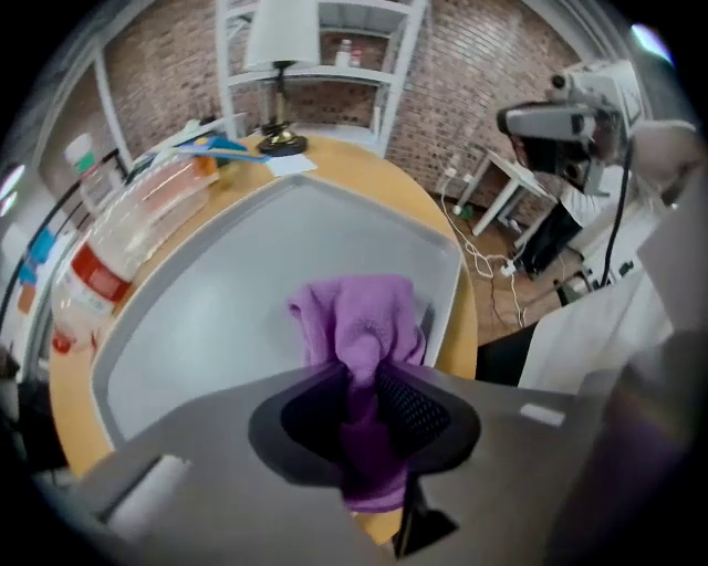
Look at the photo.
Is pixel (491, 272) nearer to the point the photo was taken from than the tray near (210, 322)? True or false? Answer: False.
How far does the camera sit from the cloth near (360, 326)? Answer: 0.100 metres from the camera.
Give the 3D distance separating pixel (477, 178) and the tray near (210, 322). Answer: Looks like 2.142 metres.
